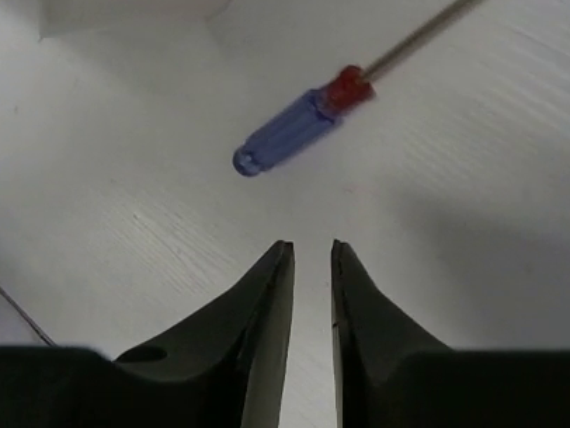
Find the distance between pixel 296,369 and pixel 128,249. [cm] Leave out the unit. 13.6
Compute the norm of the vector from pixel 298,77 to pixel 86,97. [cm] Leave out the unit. 15.7
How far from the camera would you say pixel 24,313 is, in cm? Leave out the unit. 50.9
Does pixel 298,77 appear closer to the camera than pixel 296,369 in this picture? Yes
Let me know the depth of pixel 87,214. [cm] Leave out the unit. 37.3
